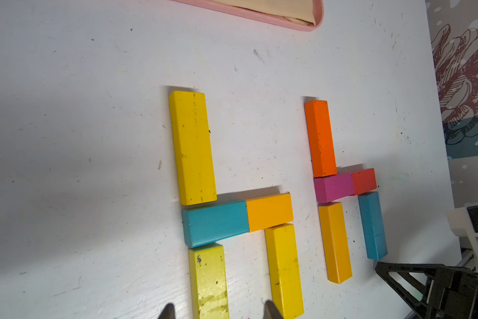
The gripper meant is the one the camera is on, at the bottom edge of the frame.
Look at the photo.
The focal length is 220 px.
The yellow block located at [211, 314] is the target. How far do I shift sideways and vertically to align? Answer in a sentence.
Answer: In its own frame, the gripper should go toward the yellow block located at [211, 314] by 0.5 cm to the left and 8.7 cm down.
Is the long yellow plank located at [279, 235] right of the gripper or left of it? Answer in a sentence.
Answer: The long yellow plank located at [279, 235] lies to the gripper's right.
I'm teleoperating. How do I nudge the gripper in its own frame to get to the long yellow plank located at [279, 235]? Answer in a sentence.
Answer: The hand-frame displacement from the fingertips to the long yellow plank located at [279, 235] is 6.4 cm to the right, 5.8 cm down and 12.0 cm forward.
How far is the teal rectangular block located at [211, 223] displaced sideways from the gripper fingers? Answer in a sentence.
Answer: Laterally, the teal rectangular block located at [211, 223] lies away from the gripper tips by 0.5 cm to the left.
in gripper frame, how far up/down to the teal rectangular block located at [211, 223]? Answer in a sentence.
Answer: The up/down move of the end effector in its own frame that lines it up with the teal rectangular block located at [211, 223] is 2.6 cm down.
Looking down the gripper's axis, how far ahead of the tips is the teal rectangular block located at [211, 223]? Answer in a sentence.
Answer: Moving straight along its axis, the tool tip reaches the level of the teal rectangular block located at [211, 223] after 9.5 cm.
